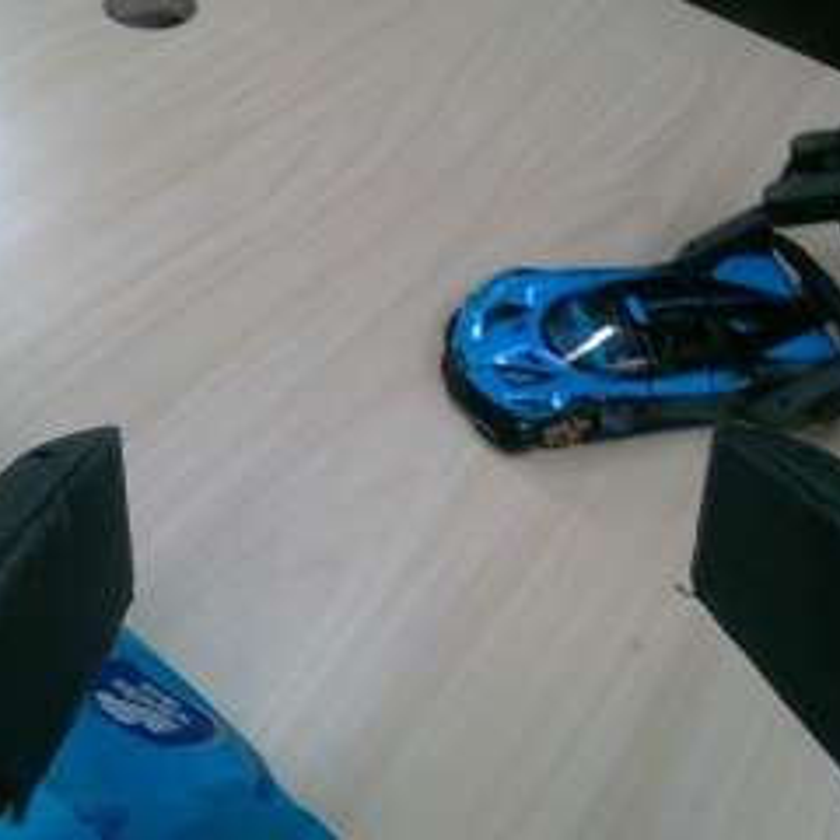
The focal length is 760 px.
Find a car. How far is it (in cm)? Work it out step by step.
Position in the image: (593, 355)
Edges: (645, 266), (663, 430)
Apparent size = √((663 - 645)² + (430 - 266)²) = 165 px
True size ≈ 6.2 cm
Depth = focal length × true size / apparent size = 760 × 6.2 / 165 = 28.6 cm
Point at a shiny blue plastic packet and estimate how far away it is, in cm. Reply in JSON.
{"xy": [155, 778], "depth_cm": 15.5}
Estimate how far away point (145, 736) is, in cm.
16.3
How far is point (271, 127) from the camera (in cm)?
35.7
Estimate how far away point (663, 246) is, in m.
0.339
